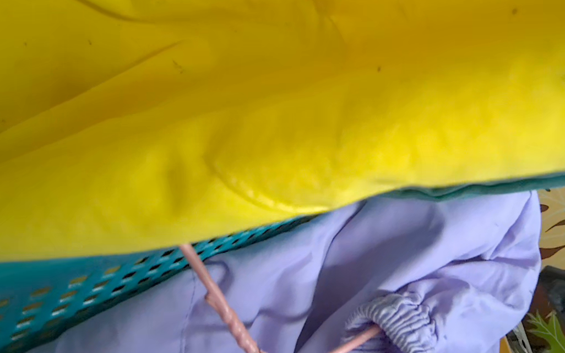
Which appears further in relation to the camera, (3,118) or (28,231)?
(3,118)

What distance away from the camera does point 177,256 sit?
0.558ft

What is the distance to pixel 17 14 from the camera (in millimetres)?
158

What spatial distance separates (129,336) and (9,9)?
0.131 metres

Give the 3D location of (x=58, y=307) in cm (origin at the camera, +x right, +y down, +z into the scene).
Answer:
(-8.2, 4.5, 15.1)

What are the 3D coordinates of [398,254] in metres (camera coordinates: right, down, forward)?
(0.070, 0.043, 0.213)

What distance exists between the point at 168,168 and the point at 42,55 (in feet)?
0.417

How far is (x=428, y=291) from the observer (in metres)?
0.200

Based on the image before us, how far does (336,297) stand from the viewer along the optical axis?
222 mm

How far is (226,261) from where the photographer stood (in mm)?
191

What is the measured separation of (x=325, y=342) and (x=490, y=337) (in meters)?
0.099

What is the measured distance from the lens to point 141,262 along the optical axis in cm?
15.3

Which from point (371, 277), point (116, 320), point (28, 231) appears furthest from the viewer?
point (371, 277)

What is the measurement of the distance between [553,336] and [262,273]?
0.686 metres

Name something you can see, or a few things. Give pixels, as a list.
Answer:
- pink wire hanger [244, 342]

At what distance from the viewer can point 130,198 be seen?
3.03 inches

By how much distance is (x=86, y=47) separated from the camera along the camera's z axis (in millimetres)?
166
